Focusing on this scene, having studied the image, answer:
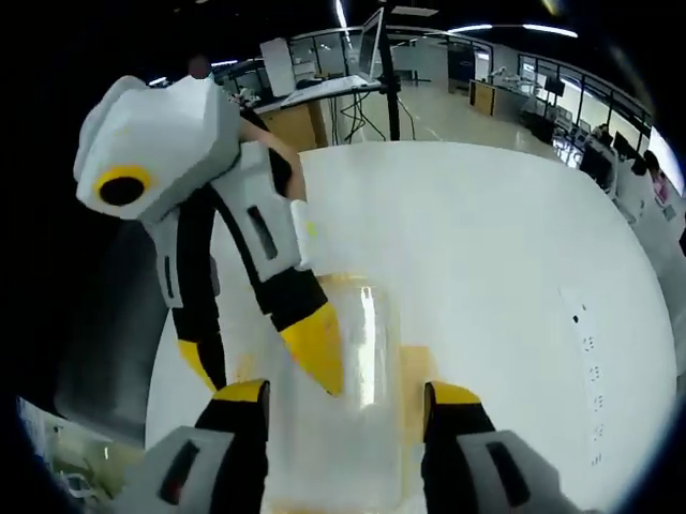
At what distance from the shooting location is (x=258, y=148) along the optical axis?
8.9 centimetres

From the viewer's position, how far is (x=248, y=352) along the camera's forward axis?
0.221 m

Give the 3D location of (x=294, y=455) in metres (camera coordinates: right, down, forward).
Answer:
(-0.046, 0.165, 0.154)

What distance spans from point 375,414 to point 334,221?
0.257m

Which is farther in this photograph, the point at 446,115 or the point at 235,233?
the point at 446,115

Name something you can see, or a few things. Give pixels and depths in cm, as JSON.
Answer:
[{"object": "container", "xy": [343, 417], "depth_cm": 17.3}]

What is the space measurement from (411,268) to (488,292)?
98mm

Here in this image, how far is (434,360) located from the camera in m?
0.192

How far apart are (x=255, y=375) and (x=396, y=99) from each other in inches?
32.97

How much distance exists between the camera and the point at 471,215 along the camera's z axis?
29.6 cm

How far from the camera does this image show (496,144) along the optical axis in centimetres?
210.1

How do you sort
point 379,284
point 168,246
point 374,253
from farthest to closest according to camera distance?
1. point 374,253
2. point 379,284
3. point 168,246

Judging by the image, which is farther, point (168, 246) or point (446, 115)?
point (446, 115)

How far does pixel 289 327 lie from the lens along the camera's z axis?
9.7 cm

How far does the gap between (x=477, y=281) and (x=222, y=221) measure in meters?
0.431

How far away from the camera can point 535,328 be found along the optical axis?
18.4 cm

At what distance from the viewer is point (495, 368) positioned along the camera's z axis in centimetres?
17.2

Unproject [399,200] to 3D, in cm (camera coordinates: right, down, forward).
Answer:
(8.6, -11.8, 33.3)
